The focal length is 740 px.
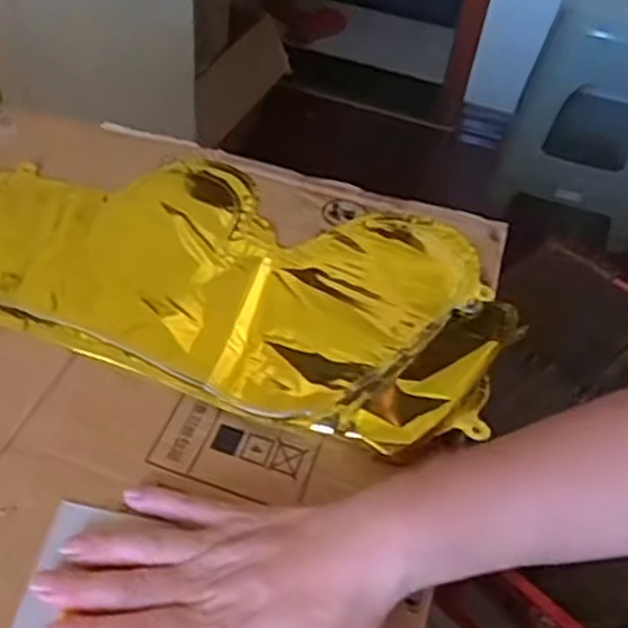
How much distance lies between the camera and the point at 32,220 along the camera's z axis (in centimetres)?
55.4

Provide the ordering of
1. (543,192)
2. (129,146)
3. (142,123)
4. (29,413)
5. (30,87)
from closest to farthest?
(29,413) → (129,146) → (30,87) → (142,123) → (543,192)

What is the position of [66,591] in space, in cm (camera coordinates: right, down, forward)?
(-11.9, 13.3, 35.2)

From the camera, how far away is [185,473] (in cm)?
41.6

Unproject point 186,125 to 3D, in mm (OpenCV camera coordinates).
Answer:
(-256, -378, 1478)

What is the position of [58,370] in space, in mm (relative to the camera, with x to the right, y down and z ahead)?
(-159, 35, 454)

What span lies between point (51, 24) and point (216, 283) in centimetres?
88.6

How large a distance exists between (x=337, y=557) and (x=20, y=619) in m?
0.151

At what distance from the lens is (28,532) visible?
1.258ft

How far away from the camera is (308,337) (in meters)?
0.495

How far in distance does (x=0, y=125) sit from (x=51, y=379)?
32.4 centimetres

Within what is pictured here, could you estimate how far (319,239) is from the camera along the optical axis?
1.878 feet

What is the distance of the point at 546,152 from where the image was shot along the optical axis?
196.6 cm

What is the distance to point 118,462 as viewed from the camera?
0.416 metres

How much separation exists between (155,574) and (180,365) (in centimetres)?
14.3

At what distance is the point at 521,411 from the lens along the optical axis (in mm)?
859

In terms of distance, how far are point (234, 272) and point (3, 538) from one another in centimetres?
23.0

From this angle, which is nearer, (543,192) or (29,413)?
(29,413)

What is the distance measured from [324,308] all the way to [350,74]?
246.6 centimetres

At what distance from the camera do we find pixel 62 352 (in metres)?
0.464

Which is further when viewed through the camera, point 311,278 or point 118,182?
point 118,182

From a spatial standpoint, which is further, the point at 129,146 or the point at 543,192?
the point at 543,192

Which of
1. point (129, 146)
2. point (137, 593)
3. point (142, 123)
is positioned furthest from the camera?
point (142, 123)
